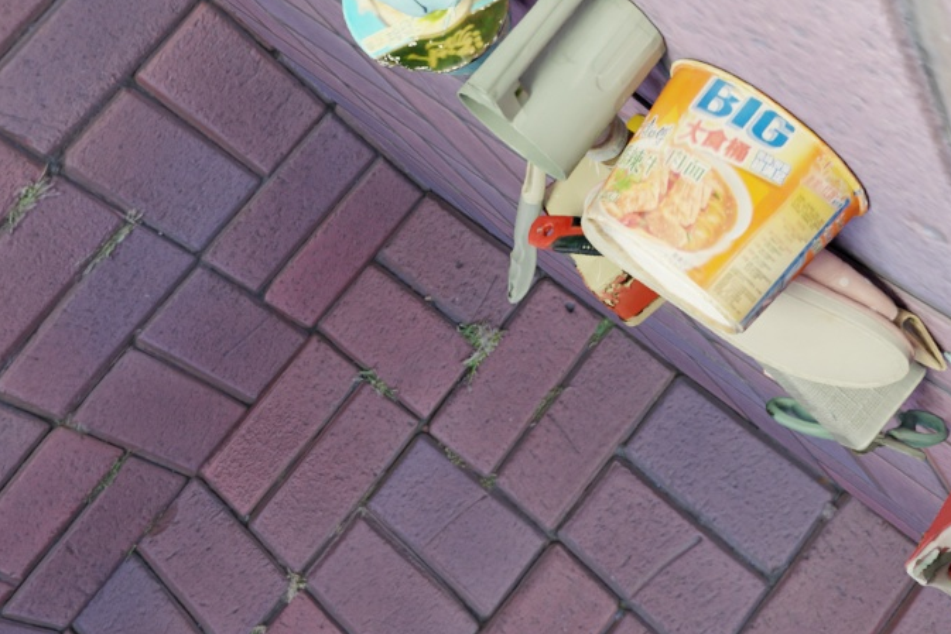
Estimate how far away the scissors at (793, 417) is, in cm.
122.3
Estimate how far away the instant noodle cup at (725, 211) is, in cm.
79.3
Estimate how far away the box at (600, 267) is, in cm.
118.9
